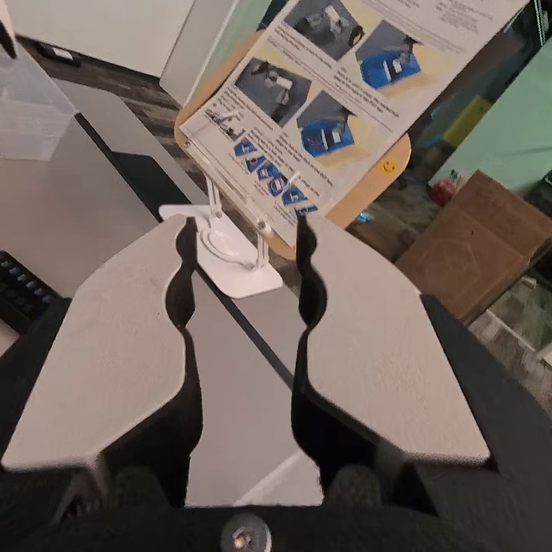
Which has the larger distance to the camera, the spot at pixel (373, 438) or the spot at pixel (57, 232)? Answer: spot at pixel (57, 232)
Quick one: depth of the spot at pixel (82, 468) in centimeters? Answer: 6
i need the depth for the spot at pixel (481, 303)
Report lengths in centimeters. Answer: 274
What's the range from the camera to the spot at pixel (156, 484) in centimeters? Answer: 6
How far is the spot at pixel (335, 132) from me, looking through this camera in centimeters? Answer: 58
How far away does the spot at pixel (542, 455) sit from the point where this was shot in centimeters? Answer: 7
